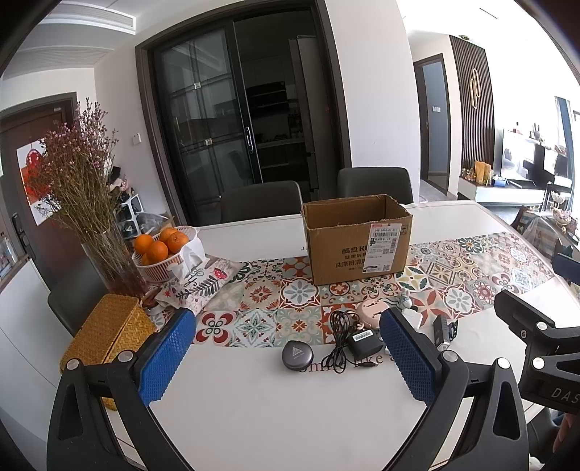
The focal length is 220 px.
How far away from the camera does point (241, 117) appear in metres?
1.479

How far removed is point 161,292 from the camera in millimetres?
502

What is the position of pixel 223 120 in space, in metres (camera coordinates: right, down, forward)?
(-0.502, -0.987, 1.501)

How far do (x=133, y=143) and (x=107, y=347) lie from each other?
1.887 meters

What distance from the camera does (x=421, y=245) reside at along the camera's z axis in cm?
58.2

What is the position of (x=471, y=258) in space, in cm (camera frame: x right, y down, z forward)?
(53.0, 3.6, 48.1)

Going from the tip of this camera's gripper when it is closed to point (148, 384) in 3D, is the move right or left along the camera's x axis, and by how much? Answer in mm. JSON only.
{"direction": "left", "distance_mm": 51}

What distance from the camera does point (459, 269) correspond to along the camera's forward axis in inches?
18.22

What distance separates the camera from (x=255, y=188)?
938 mm

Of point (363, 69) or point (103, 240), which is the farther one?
point (363, 69)

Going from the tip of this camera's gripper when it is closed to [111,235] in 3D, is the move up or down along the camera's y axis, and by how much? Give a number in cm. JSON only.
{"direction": "up", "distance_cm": 6.4}

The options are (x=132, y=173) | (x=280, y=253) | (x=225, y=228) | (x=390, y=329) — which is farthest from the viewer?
(x=132, y=173)

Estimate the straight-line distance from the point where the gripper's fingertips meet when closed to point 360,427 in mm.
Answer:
277

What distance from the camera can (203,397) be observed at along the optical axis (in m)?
0.310

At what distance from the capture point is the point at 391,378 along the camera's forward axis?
0.293 meters

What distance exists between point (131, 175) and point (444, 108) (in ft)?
15.363

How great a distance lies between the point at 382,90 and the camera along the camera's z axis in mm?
1217

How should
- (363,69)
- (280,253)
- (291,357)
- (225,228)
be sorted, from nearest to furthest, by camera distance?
1. (291,357)
2. (280,253)
3. (225,228)
4. (363,69)

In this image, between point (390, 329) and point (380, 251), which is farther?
point (380, 251)

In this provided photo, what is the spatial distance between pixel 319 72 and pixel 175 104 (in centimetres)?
119.1

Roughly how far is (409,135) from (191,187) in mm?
1870

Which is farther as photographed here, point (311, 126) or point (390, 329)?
point (311, 126)

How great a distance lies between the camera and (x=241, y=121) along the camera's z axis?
1.504m

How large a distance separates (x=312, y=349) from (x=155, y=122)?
1.984m

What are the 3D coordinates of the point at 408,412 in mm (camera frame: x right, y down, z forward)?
(186, 255, 233)

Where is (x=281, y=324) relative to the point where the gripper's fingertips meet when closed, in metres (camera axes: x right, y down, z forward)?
(-0.013, 0.126, 0.310)

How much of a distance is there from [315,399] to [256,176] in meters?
1.680
